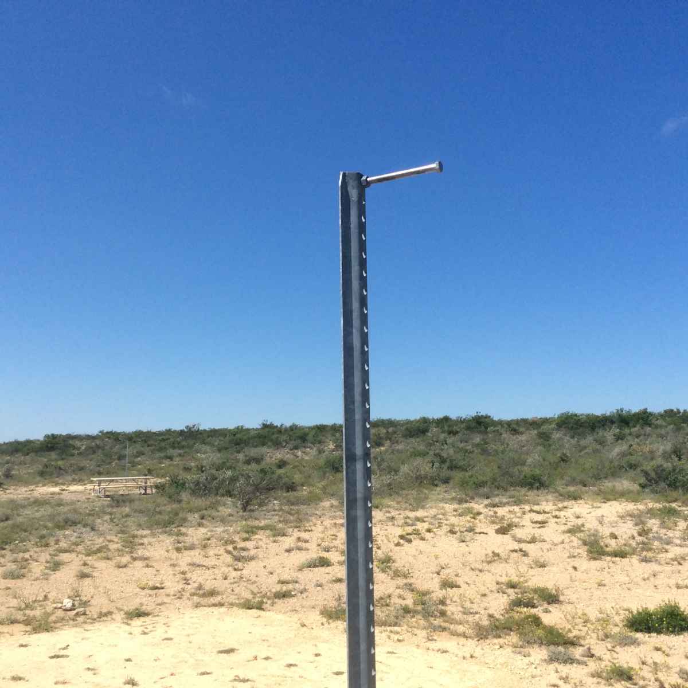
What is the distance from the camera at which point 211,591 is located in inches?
382

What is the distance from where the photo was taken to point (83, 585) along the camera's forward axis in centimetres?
1026

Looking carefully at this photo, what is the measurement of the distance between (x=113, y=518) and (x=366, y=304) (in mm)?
16394

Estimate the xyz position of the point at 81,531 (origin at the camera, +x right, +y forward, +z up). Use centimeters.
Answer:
(-624, 1494, -445)

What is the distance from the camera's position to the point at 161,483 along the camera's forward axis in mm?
22344

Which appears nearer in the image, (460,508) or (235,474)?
(460,508)

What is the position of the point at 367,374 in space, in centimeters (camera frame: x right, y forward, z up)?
(9, 235, -11)

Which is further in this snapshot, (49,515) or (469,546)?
(49,515)

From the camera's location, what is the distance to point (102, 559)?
40.1ft

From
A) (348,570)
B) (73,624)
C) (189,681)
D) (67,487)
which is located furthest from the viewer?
(67,487)

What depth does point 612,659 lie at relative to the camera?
6.62 m

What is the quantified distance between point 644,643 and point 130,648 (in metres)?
5.77

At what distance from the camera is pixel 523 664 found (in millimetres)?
6523

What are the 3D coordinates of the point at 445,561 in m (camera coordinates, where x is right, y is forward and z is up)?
(1.88, 11.65, -4.03)

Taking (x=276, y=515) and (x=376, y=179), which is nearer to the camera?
(x=376, y=179)

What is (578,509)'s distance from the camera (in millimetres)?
16344

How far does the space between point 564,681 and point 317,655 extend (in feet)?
8.34

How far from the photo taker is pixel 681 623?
7.38 meters

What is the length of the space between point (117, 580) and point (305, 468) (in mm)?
16119

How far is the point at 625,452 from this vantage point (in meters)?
25.0

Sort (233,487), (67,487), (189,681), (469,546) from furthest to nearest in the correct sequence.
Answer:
1. (67,487)
2. (233,487)
3. (469,546)
4. (189,681)

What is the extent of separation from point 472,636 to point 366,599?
19.7ft

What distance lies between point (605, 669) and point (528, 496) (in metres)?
12.7
